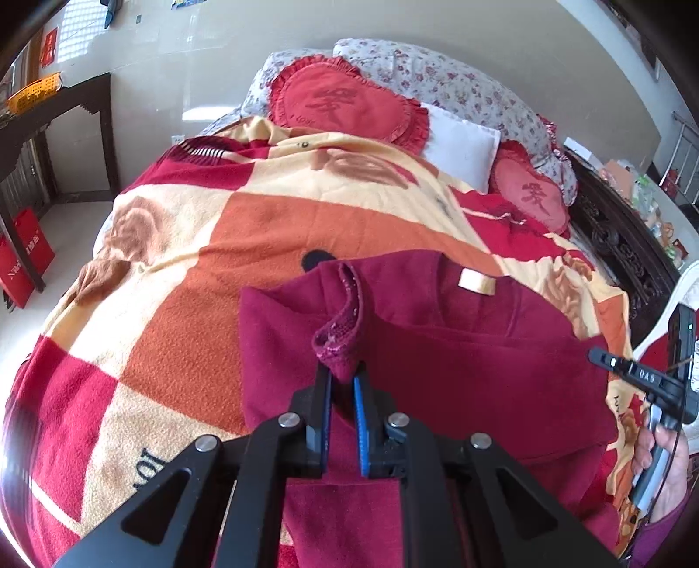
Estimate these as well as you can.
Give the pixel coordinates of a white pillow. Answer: (463, 148)
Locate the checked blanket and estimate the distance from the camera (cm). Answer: (209, 244), 23.2 cm
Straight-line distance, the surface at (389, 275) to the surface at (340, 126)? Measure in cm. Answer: roughly 51.3 cm
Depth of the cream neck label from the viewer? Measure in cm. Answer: roughly 24.6 cm
